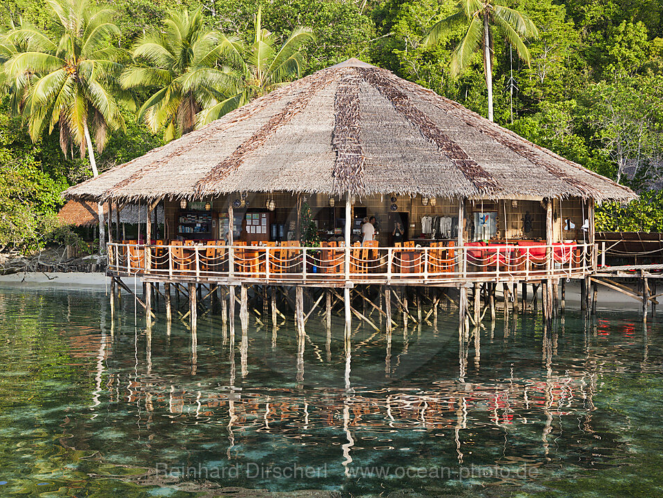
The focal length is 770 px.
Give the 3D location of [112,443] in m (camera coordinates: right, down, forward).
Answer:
(-4.04, 3.58, 14.39)

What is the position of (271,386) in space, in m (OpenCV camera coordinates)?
(-1.44, 3.29, 18.50)

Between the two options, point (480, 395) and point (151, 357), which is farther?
point (151, 357)

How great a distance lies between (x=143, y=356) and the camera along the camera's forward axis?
22172 millimetres

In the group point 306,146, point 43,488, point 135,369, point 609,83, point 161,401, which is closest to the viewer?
point 43,488

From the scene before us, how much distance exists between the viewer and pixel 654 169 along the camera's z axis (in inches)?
1485

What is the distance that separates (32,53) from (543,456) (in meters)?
35.6

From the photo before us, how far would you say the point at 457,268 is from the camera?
23.1m

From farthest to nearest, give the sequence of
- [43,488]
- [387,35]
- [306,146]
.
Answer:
[387,35], [306,146], [43,488]

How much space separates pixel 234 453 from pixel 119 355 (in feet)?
32.0

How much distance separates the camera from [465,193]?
74.3 feet

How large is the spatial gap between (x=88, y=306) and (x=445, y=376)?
62.5 ft

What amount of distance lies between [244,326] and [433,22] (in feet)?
98.5

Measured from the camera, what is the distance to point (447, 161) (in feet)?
79.5

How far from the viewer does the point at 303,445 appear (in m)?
14.3

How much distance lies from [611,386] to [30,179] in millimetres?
37293

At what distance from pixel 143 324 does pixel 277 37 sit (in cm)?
2780

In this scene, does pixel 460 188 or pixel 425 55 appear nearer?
pixel 460 188

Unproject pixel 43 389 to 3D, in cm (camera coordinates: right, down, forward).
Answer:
(-685, 332, 1853)

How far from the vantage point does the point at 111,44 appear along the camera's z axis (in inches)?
2090

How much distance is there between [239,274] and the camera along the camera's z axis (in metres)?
22.8

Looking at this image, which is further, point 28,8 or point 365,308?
point 28,8

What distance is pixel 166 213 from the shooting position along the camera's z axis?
29.9 metres
